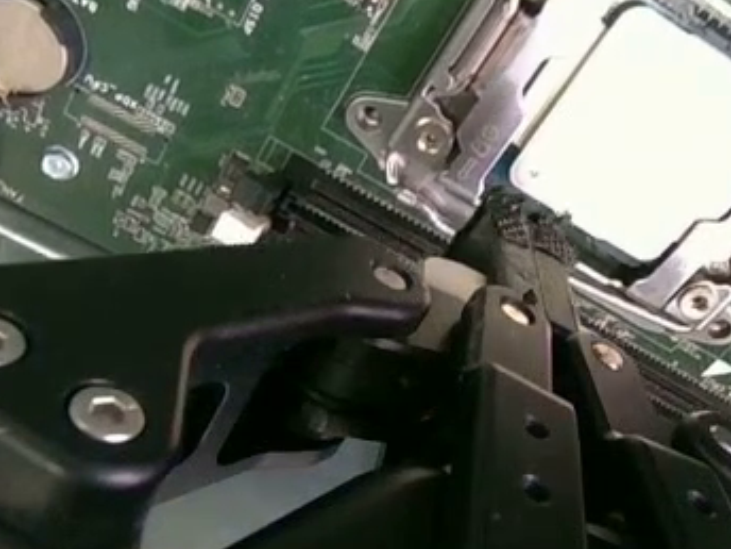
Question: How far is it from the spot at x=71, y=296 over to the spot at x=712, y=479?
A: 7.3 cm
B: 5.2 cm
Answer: A

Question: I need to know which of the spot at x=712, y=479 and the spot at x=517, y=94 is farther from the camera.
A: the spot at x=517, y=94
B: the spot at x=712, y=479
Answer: A

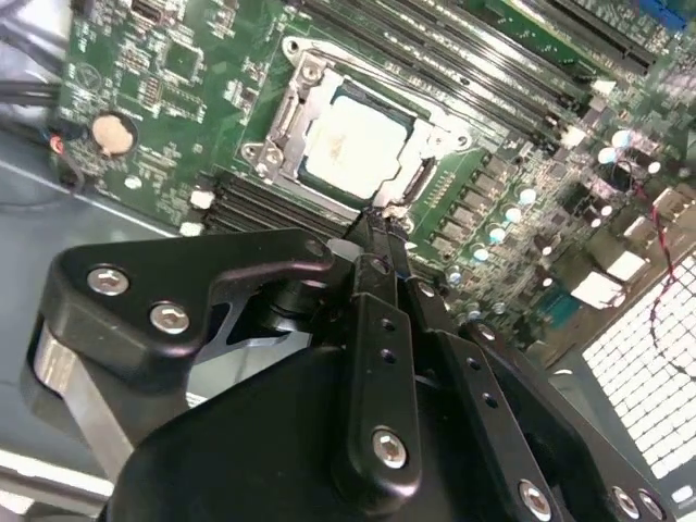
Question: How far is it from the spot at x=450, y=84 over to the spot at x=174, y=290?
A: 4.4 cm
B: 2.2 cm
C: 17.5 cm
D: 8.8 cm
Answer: C

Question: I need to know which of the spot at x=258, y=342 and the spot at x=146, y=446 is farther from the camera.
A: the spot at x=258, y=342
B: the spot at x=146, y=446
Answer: A

